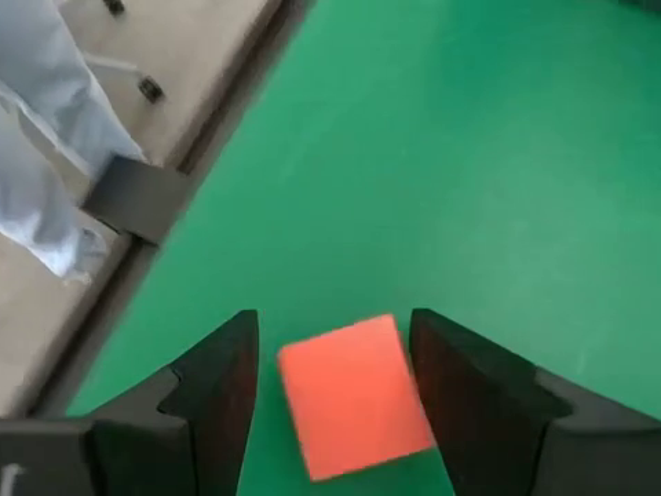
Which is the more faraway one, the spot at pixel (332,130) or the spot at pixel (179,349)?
spot at pixel (332,130)
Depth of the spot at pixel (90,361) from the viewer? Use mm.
142
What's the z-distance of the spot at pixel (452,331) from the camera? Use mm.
93
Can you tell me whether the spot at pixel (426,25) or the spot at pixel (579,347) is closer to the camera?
spot at pixel (579,347)
